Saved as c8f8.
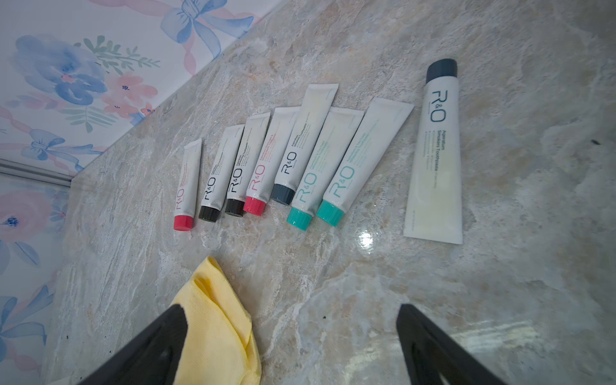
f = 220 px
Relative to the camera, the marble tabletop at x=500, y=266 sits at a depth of 19.0 cm.
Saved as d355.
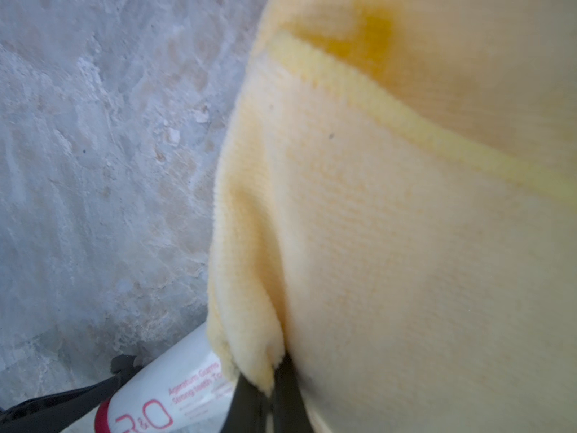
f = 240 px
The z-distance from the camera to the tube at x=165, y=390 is 11.2 cm.
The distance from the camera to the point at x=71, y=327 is 17.1 cm.
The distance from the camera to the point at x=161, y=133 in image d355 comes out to 10.6 cm.
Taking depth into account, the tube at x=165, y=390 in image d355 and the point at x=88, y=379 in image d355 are 12.8 cm apart.
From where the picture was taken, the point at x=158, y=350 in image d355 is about 14.5 cm away.
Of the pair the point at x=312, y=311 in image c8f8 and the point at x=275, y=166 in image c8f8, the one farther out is the point at x=275, y=166 in image c8f8.
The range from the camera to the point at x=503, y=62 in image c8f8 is 22.3 cm.
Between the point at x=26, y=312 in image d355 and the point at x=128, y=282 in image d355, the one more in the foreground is the point at x=128, y=282 in image d355.
